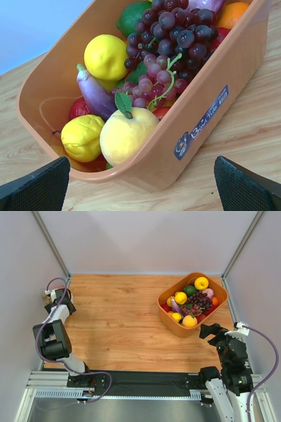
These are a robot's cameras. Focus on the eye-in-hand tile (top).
Q1. Before I do anything, I need to know how wide the lemon at pixel 106,55 is. Use a full sentence.
A1. The estimated width of the lemon at pixel 106,55 is 6.7 centimetres.

Q2. Distance from the lime at pixel 135,17 to the lemon at pixel 106,55? Use a full sentence.
A2. The lime at pixel 135,17 lies at a distance from the lemon at pixel 106,55 of about 8.5 centimetres.

Q3. Which one is farther, camera-wise: the lime at pixel 135,17 or the orange bin at pixel 209,113? Use a full sentence.
A3. Of the lime at pixel 135,17 and the orange bin at pixel 209,113, the camera is farther from the lime.

